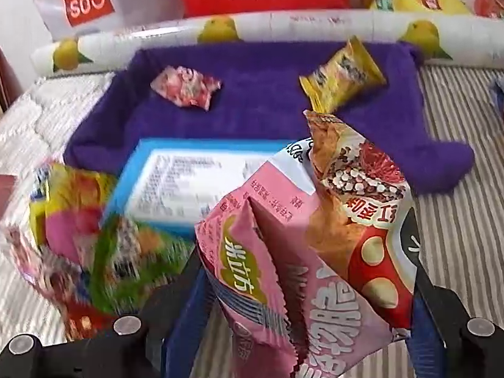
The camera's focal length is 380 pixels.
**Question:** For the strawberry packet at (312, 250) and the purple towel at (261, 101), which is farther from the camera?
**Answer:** The purple towel

